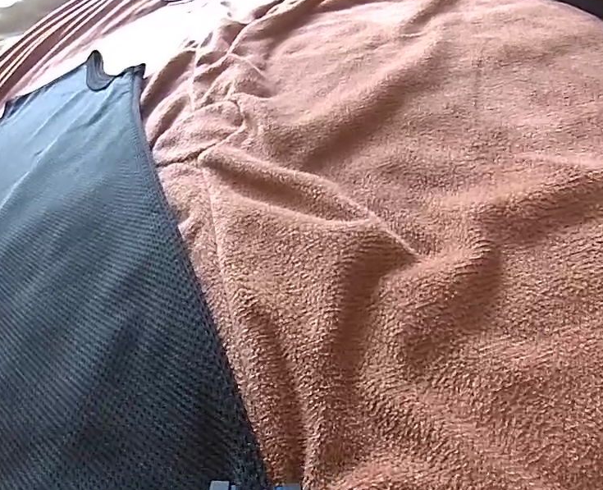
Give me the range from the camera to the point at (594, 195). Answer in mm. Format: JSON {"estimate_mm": 153}
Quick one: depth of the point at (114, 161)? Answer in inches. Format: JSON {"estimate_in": 9.7}
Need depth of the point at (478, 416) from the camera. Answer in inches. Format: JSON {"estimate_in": 4.4}
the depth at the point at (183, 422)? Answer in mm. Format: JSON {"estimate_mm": 128}
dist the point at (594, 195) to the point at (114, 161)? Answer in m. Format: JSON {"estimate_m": 0.209}
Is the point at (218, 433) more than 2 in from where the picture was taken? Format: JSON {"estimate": true}
